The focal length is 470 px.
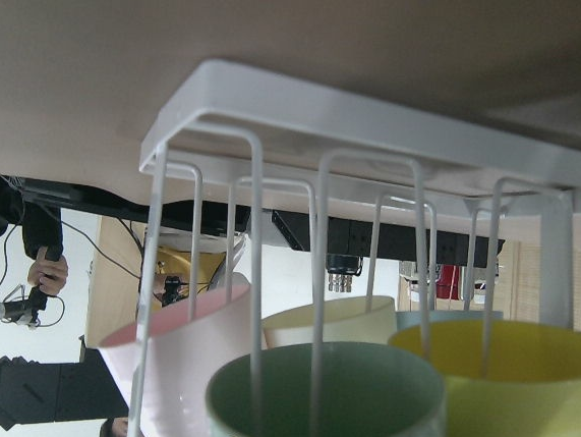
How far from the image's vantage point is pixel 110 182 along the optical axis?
41.1cm

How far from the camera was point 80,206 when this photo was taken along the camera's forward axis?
1.577ft

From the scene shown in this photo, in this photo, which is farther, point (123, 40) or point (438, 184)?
point (438, 184)

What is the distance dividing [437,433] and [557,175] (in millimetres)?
107

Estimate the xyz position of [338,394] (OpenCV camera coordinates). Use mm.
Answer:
(18, 64, 174)

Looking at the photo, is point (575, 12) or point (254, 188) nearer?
point (575, 12)

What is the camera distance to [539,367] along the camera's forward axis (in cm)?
18.3

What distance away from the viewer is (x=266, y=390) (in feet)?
0.553

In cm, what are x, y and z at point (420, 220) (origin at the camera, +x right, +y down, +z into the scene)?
(5.0, 0.1, 18.2)

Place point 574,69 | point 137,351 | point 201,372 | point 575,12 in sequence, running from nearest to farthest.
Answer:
point 575,12 → point 574,69 → point 137,351 → point 201,372

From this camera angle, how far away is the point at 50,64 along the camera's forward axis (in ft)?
0.452

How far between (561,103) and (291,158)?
13.3 centimetres

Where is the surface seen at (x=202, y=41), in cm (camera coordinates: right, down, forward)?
(-2.1, -4.2, 11.3)

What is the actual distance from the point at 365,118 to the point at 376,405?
0.326 ft

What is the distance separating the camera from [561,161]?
17.6 cm

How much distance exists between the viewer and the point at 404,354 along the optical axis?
15.9cm

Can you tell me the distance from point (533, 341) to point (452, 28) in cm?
14.2

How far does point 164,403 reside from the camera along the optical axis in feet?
0.642

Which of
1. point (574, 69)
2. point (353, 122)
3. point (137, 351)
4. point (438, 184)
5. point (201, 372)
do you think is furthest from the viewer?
point (438, 184)

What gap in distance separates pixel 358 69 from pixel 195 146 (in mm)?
129

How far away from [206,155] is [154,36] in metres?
0.139

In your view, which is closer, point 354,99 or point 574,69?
point 574,69

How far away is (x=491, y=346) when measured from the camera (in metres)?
0.194
